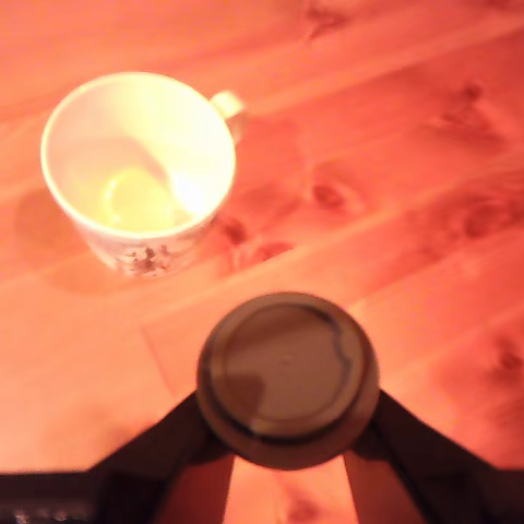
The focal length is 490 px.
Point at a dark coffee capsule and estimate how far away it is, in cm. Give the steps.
Location: (288, 376)
Opposite edges: (216, 325), (359, 435)
Size in the image = sqrt((359 - 216)**2 + (435 - 325)**2) = 180 px
Physical size ~ 3.5 cm
Depth = focal length * physical size / size in the image = 490 * 3.5 / 180 = 9.5 cm
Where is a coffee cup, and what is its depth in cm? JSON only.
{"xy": [139, 164], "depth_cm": 28.8}
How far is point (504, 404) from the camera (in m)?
0.30
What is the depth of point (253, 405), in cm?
9.3
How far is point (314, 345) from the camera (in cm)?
9.9
